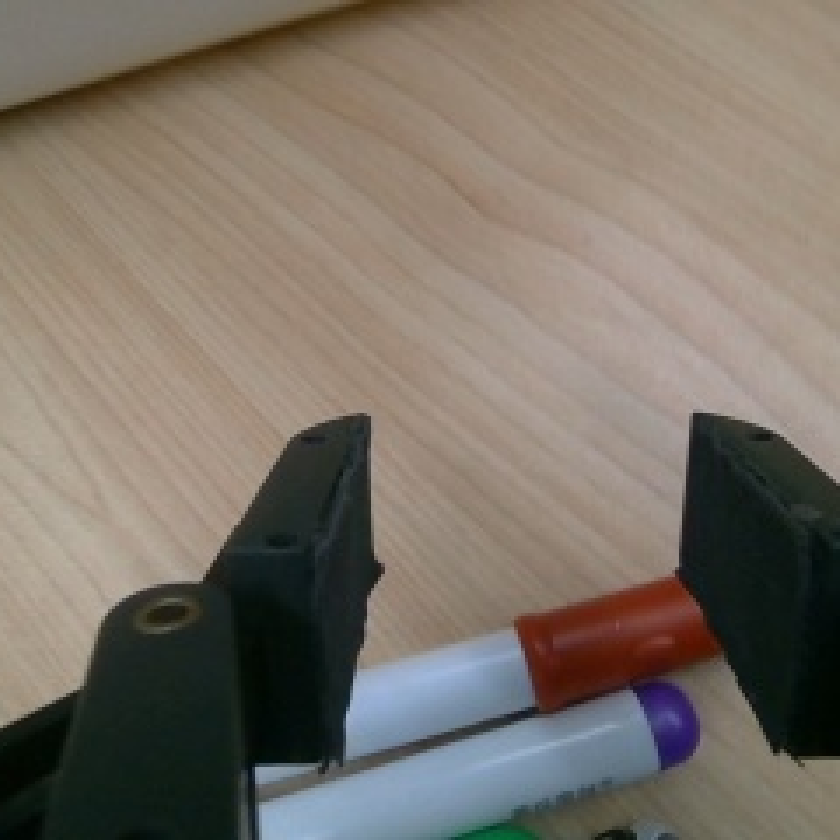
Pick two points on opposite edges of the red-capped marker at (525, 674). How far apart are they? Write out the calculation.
True span ≈ 1.3 cm
Edges: (514, 629), (533, 703)
Apparent span = √((533 − 514)² + (703 − 629)²) = 76 px
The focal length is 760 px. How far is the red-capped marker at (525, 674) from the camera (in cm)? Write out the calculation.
Depth = focal length × true span / apparent span = 760 × 1.3 / 76 = 13.0 cm
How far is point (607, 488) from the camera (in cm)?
15.9
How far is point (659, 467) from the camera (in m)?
0.160
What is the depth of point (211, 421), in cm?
16.3
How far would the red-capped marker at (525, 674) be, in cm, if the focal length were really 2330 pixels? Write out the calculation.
Depth = focal length × true span / apparent span = 2330 × 1.3 / 76 = 39.9 cm
